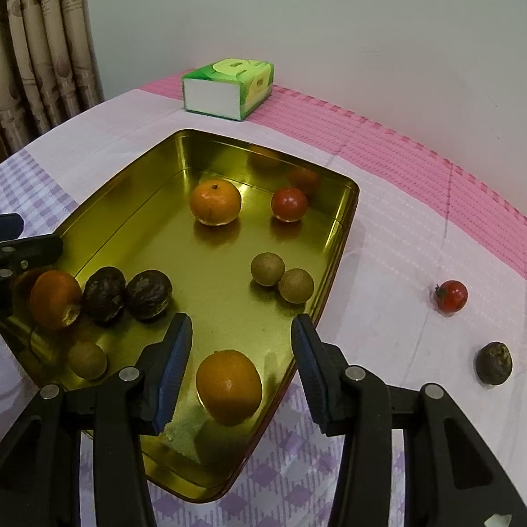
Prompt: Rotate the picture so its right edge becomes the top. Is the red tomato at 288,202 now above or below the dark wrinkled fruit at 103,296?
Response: Above

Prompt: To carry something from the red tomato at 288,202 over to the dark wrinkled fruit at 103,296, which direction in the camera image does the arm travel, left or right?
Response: Left

